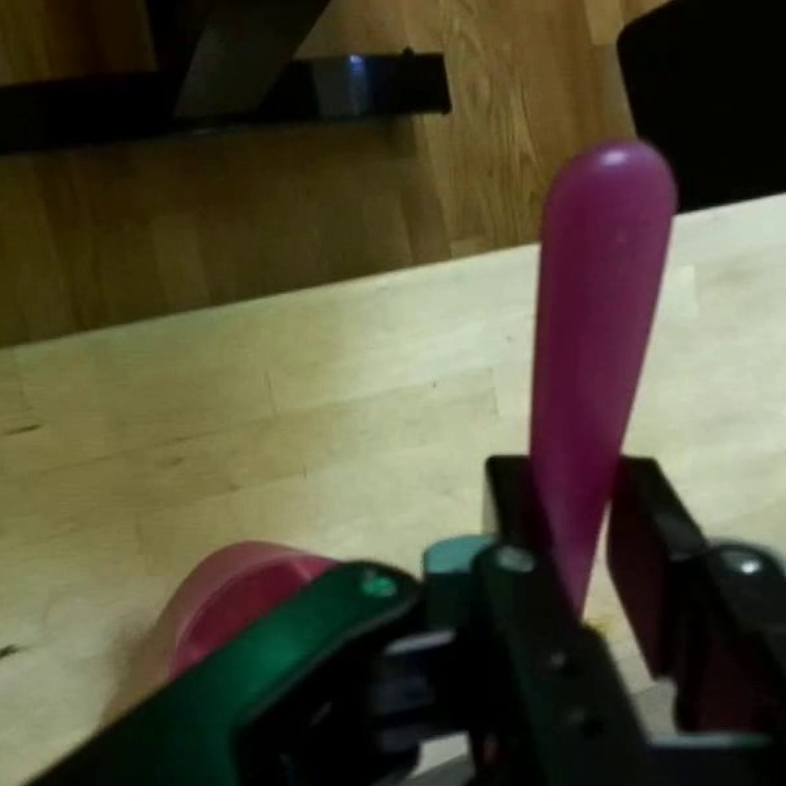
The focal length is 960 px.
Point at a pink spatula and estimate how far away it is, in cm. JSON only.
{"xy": [609, 213], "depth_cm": 13.2}
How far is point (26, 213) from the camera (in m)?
1.146
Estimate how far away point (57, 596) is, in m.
0.347
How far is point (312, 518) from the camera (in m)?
0.375
